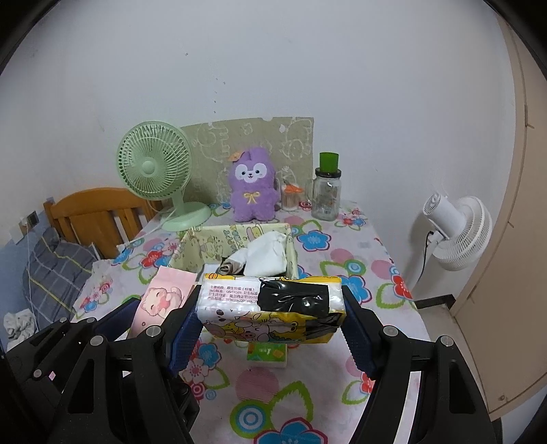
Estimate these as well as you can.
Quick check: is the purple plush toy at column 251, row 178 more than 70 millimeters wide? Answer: Yes.
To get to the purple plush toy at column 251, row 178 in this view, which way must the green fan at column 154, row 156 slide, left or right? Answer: right
